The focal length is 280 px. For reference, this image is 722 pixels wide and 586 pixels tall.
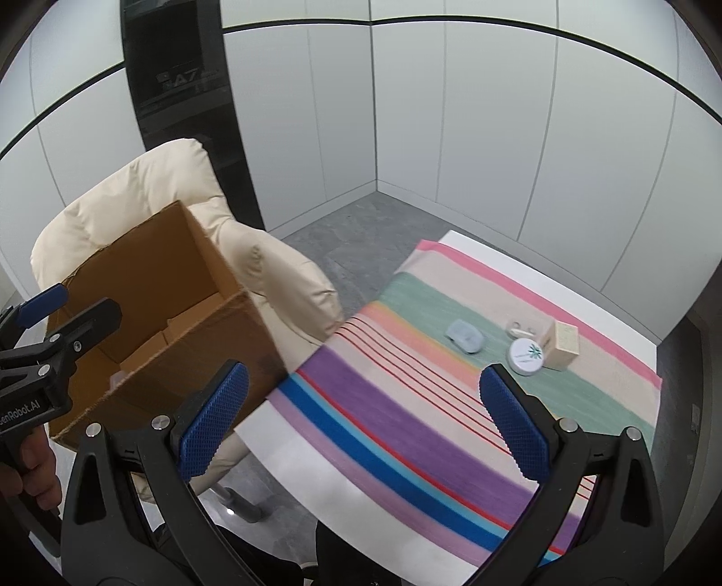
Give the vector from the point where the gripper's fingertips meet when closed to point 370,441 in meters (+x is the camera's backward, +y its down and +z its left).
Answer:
(-0.157, 0.146, -0.008)

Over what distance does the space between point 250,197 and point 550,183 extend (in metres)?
1.239

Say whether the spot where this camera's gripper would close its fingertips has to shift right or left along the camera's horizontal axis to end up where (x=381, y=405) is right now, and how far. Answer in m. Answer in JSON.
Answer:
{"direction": "right", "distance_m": 0.023}

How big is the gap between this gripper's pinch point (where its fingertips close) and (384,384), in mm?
229

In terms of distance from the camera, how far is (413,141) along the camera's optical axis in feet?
4.050

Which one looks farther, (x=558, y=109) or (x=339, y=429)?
(x=558, y=109)

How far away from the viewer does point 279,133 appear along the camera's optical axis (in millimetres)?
1014

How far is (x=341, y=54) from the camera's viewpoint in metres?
0.950

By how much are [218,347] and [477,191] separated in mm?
1219

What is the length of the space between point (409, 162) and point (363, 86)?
1.555 ft

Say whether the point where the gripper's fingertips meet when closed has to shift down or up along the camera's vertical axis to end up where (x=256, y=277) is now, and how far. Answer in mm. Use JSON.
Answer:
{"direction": "up", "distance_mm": 47}

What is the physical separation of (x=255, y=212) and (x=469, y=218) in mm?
1004

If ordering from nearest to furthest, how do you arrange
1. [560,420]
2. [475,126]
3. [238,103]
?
[560,420], [238,103], [475,126]

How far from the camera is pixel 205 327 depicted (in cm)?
21.3

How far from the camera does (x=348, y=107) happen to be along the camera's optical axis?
1.165 metres

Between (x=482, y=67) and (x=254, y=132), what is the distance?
3.100ft

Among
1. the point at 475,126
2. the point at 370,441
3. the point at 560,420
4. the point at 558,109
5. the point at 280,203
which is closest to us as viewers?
the point at 560,420

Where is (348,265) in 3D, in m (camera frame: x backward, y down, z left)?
(-1.181, -0.077, 0.058)

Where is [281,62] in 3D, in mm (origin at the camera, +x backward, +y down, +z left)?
(-815, -886, 322)

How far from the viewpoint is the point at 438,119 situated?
105.6 cm

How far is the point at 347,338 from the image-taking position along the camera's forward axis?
1.265 feet

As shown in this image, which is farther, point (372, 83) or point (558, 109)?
point (372, 83)

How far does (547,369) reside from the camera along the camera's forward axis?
1.066ft

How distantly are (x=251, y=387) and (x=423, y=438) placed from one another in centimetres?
22.0

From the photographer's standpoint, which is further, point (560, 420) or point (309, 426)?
point (309, 426)

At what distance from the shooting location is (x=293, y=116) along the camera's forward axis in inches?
39.66

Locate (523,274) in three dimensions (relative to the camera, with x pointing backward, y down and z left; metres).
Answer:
(-0.458, -0.017, -0.301)
